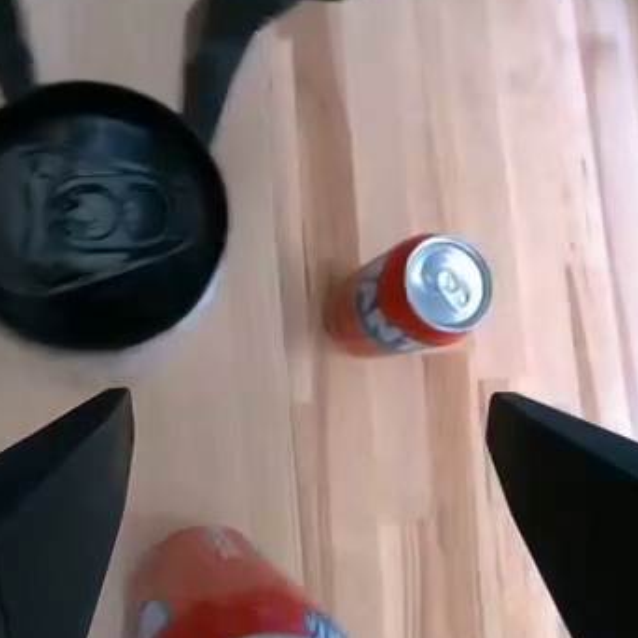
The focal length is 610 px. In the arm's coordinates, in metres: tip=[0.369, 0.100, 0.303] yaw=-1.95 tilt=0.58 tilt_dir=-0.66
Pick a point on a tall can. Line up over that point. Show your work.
Tall can: at (409, 303)
Where the gripper would land: (225, 423)
Error right in the image ≈ 0.101 m
Error up in the image ≈ 0.065 m
Image right, in the arm's axes = (cos(yaw), sin(yaw)) = (cos(-1.95), sin(-1.95)) = (-0.370, -0.929)
Image up, in the arm's axes = (-sin(yaw), cos(yaw)) = (0.929, -0.370)
Move = error right * image right + error up * image up = 0.101 * (-0.370, -0.929) + 0.065 * (0.929, -0.370) = (0.023, -0.118) m
Goal = tip + move = (0.369, 0.100) + (0.023, -0.118) = (0.392, -0.018) m
Distance to move = sqrt(0.023^2 + (-0.118)^2) = 0.120 m
Lined up already (within 0.02 m)? 0.120 >= 0.02, so no
